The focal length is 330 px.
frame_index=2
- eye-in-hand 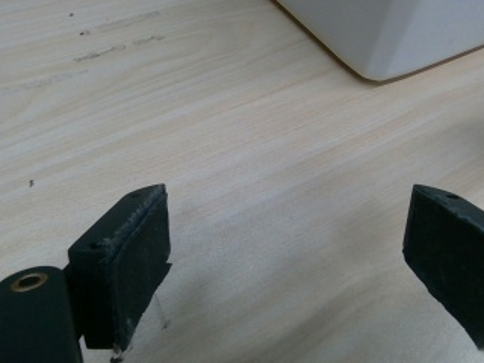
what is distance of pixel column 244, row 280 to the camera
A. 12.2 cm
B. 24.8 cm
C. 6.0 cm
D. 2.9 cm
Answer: A. 12.2 cm
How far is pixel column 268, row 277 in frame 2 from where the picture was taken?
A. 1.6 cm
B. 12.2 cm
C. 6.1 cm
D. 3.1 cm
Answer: B. 12.2 cm
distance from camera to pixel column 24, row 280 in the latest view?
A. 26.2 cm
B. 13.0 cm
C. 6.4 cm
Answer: C. 6.4 cm
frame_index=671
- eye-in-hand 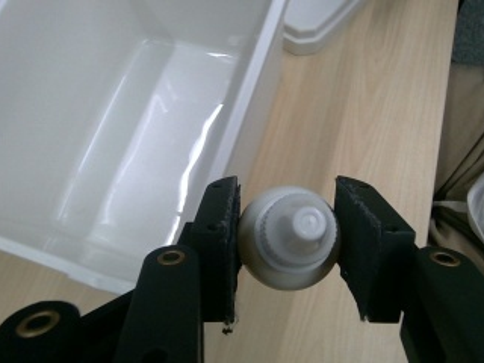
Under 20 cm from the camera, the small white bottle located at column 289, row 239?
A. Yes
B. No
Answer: A. Yes
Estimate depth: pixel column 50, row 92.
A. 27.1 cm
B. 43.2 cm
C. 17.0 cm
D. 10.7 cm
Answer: A. 27.1 cm
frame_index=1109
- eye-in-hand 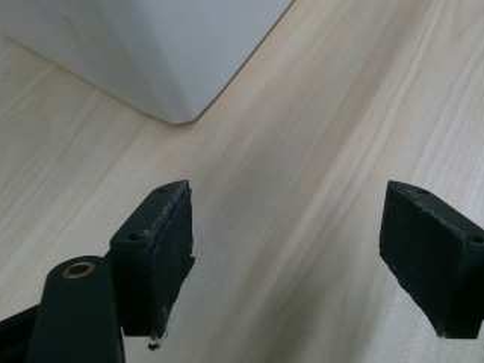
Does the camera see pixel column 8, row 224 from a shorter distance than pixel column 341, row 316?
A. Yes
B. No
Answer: B. No
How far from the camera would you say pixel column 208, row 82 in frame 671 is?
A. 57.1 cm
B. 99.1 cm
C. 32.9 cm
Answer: C. 32.9 cm
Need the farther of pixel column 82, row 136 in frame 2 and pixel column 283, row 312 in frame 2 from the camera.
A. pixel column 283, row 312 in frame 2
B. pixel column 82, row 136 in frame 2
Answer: B. pixel column 82, row 136 in frame 2
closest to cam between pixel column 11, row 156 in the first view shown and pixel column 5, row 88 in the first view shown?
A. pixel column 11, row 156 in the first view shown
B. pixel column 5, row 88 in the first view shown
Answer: A. pixel column 11, row 156 in the first view shown
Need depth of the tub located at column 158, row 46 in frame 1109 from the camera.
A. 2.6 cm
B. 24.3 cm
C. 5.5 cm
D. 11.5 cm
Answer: D. 11.5 cm
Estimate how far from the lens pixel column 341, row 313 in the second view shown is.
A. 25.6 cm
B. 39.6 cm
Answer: A. 25.6 cm
